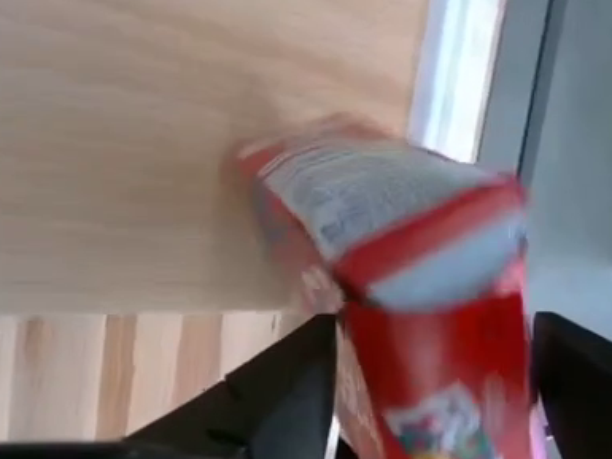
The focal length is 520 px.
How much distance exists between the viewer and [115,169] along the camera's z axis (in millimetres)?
173

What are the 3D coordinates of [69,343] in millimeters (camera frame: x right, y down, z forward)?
(-134, 66, 319)

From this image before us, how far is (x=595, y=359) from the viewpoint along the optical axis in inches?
2.91

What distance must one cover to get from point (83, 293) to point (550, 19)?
2.030 metres

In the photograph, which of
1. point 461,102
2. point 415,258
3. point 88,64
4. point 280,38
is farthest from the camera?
point 461,102

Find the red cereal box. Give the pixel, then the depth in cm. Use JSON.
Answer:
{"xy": [415, 308], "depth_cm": 9.2}

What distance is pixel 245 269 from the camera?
200 mm

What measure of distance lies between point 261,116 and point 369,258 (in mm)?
114

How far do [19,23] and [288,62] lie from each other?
0.266ft

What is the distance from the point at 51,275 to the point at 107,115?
52 millimetres

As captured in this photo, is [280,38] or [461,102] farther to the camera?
[461,102]

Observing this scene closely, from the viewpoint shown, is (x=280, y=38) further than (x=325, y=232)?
Yes

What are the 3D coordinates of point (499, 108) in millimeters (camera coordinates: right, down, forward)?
(674, -422, 1719)

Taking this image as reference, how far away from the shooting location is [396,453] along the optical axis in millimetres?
100

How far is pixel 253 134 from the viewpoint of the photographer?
0.193 meters

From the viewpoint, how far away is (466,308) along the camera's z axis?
0.094 m

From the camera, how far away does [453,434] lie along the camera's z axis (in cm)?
9.8

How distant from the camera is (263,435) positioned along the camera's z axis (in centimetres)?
6.2
